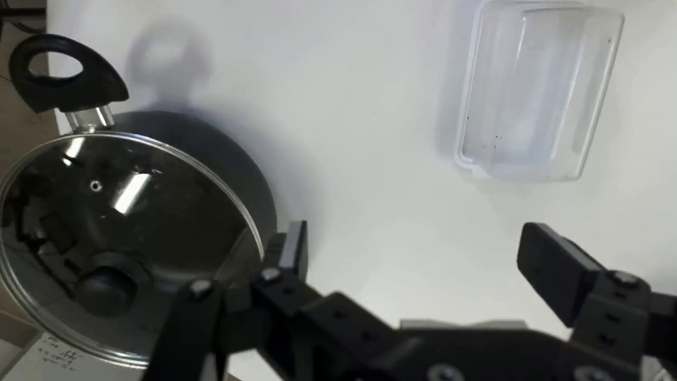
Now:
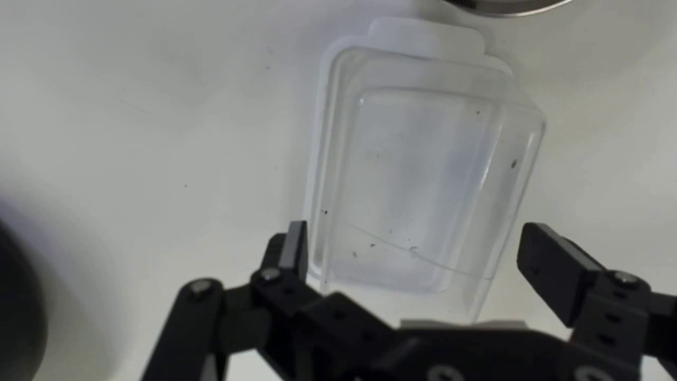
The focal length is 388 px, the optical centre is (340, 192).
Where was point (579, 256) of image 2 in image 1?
on the gripper
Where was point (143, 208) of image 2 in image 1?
[347, 132]
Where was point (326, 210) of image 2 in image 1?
[468, 117]
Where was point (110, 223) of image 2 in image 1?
[323, 145]
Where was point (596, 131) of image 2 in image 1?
[645, 38]
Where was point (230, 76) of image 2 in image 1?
[412, 33]
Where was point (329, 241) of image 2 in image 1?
[471, 138]
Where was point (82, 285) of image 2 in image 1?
[297, 196]
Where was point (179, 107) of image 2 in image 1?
[378, 58]
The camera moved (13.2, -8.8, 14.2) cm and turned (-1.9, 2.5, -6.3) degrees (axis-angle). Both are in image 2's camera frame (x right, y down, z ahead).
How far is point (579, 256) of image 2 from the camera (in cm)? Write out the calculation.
In image 1: it moves with the camera, so can't triangulate
Depth ≈ 13.1 cm
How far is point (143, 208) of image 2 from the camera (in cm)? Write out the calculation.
In image 1: (347, 132)
Lens distortion: small
Corrected for the turn = (347, 132) rotated by (1.9, -2.5, 6.3) degrees = (337, 119)
Parallax in x = 337 - 143 = 194 px
Pixels from centre = 337 - 340 = -3 px
Depth = (focal length × move right - pixels from centre × move ahead) / parallax = (388 × 13.2 - (-3) × 14.2) / 194 = (5121.6 - (-42.6)) / 194 = 5164.2 / 194 = 26.6 cm
